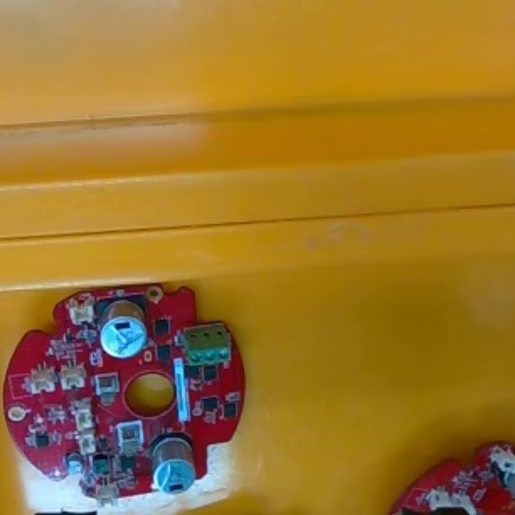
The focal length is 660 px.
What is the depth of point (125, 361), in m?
0.249
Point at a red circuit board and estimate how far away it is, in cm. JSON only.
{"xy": [69, 372], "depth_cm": 24.5}
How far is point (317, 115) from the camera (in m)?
0.229
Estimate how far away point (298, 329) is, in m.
0.257
